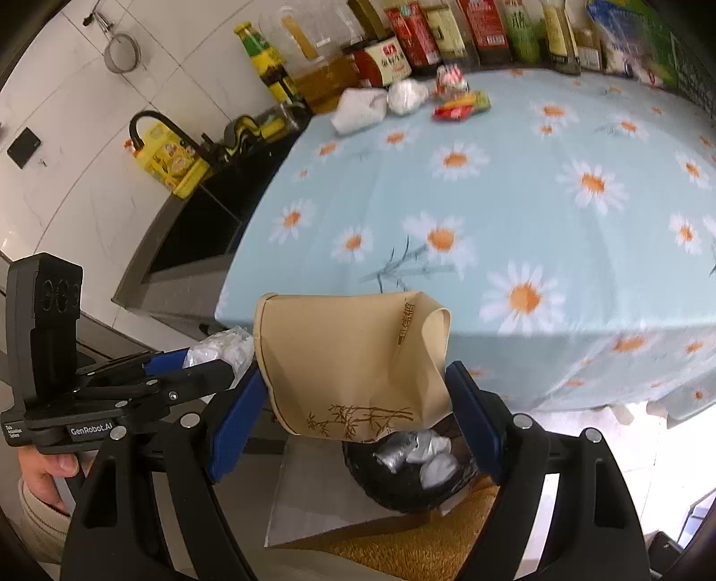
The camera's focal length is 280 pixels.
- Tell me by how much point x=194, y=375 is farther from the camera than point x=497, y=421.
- 5.8 centimetres.
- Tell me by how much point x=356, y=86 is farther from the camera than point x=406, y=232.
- 19.2 centimetres.
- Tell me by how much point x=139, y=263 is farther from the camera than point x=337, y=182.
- 24.9 centimetres.
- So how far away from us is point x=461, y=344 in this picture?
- 17.5 centimetres.
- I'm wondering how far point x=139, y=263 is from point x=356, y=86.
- 64.9 centimetres.
